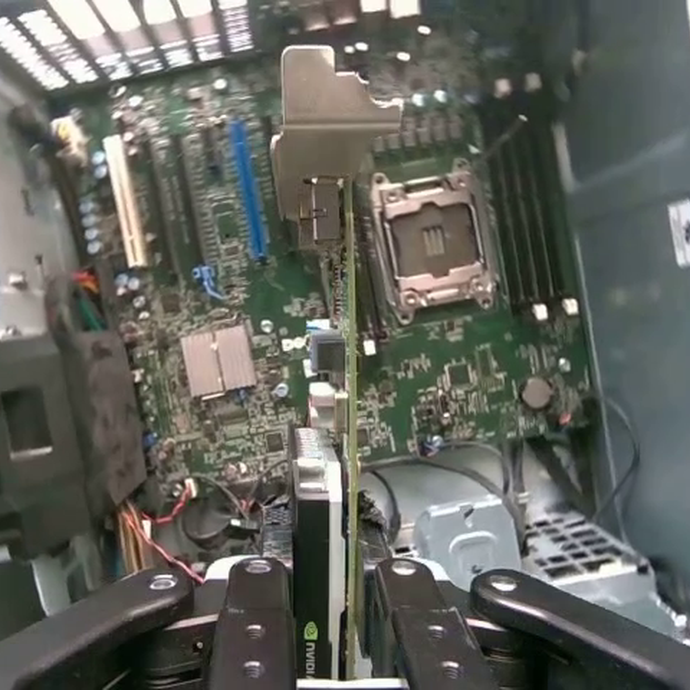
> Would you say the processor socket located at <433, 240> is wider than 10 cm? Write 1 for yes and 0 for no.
0
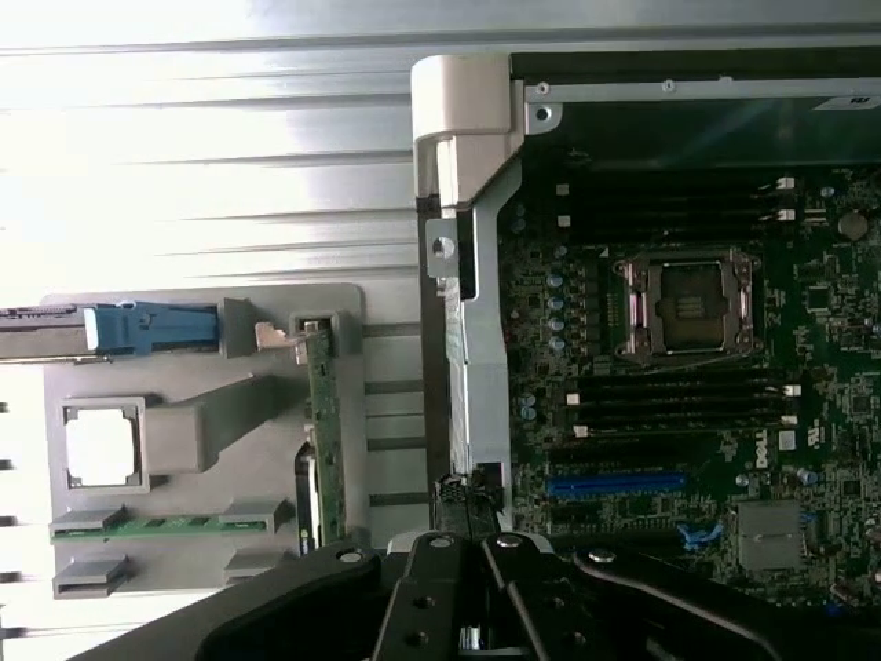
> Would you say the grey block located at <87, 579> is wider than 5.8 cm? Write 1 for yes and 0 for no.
0
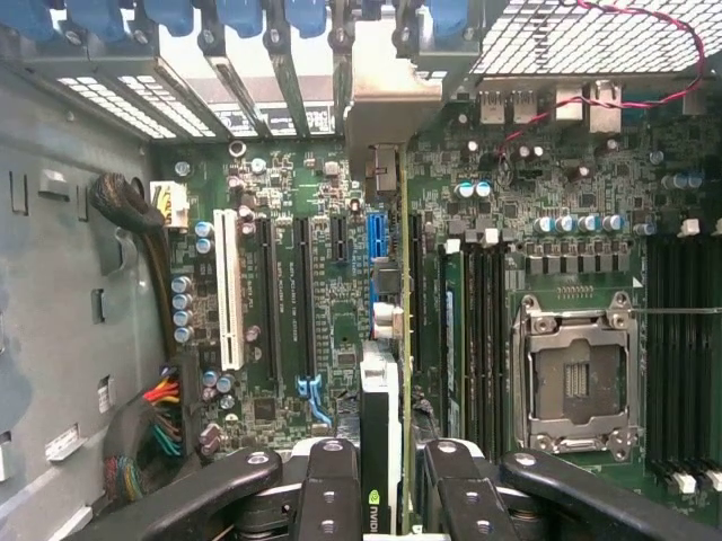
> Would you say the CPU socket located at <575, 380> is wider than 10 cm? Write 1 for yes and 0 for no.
0
